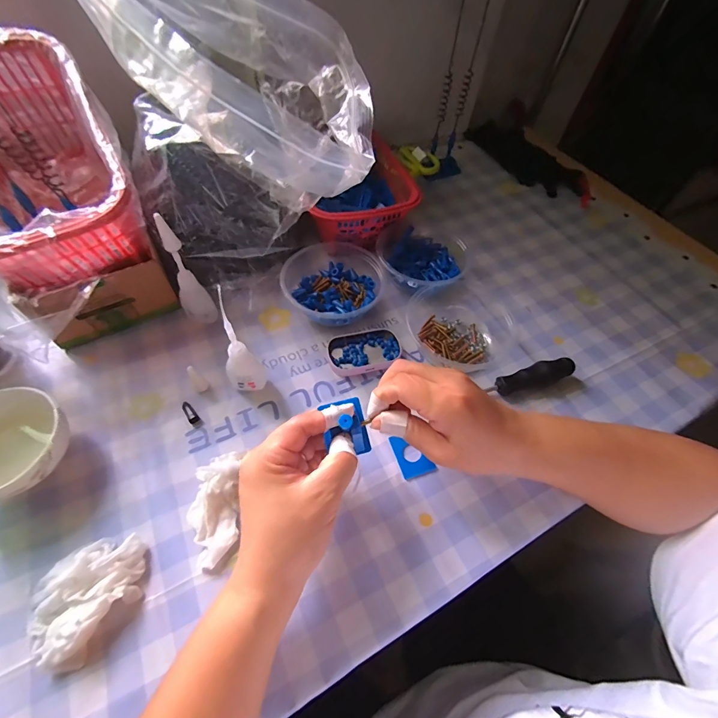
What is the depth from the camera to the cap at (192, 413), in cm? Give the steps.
Edges: (183, 402), (197, 423)
Actual span across the line of sight ~ 2.5 cm
Apparent span = sqrt((197 - 183)**2 + (423 - 402)**2) = 25 px
Focal length ~ 360 px
Distance from the camera = focal length * actual span / apparent span = 360 * 2.5 / 25 = 36.0 cm
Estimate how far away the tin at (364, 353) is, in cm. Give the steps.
Edges: (328, 360), (400, 346)
Actual span across the line of sight ~ 8.2 cm
Apparent span = sqrt((400 - 328)**2 + (360 - 346)**2) = 73 px
Distance from the camera = focal length * actual span / apparent span = 360 * 8.2 / 73 = 40.4 cm
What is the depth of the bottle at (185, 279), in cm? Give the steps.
Edges: (152, 215), (212, 322)
Actual span across the line of sight ~ 12.4 cm
Apparent span = sqrt((212 - 152)**2 + (322 - 215)**2) = 123 px
Distance from the camera = focal length * actual span / apparent span = 360 * 12.4 / 123 = 36.3 cm
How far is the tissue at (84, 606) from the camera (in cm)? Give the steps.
Edges: (136, 534), (32, 655)
Actual span across the line of sight ~ 11.6 cm
Apparent span = sqrt((136 - 32)**2 + (655 - 534)**2) = 160 px
Distance from the camera = focal length * actual span / apparent span = 360 * 11.6 / 160 = 26.1 cm
